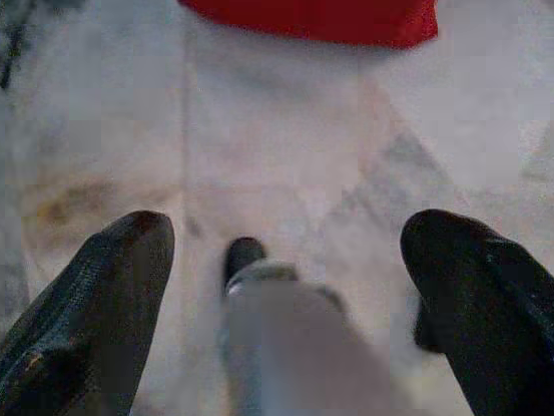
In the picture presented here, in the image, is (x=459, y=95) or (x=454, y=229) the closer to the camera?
(x=454, y=229)

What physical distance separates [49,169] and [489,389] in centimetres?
66.9

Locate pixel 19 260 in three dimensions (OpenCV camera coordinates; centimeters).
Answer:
(-39.9, 8.1, 61.1)

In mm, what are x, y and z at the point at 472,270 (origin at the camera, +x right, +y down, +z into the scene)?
(35, 11, 74)

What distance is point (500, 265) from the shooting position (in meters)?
0.07

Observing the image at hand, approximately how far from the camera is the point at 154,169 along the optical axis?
2.015 feet

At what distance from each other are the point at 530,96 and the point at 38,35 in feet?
2.53

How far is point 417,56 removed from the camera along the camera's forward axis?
2.059ft

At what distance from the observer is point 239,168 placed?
2.031ft

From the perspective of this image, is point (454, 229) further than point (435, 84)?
No

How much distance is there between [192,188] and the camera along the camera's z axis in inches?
24.32

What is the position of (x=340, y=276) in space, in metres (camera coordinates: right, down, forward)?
(0.098, 0.106, 0.636)

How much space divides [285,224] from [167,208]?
18.2cm

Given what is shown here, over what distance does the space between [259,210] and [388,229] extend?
20.2 centimetres

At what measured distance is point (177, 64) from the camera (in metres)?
0.61

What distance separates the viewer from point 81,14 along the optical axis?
59.9cm

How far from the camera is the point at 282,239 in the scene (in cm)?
62.8

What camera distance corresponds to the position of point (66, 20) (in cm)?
59.9

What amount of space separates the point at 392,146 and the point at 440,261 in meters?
0.57

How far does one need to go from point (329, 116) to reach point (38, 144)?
1.477 ft
